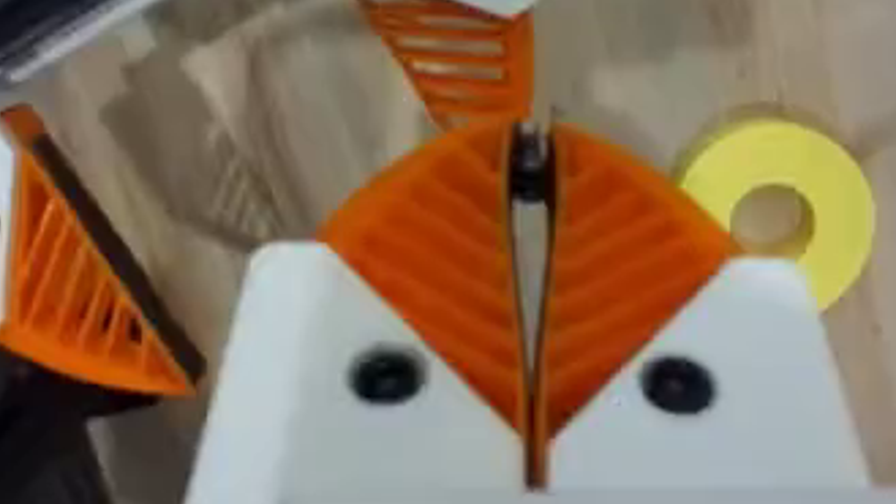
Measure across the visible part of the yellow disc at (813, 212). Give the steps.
True span ≈ 8.7 cm
Endpoints: (715, 131), (867, 258)
Span in pixels = √((867 - 715)² + (258 - 131)²) = 198 px
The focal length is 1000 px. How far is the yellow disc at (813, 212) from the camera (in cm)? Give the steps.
Distance = focal length × true span / span in pixels = 1000 × 8.7 / 198 = 43.9 cm
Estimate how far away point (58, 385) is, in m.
0.389
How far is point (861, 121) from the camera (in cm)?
43.7
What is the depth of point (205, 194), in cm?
43.3
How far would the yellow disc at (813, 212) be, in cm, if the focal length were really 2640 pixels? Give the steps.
Distance = focal length × true span / span in pixels = 2640 × 8.7 / 198 = 116.0 cm
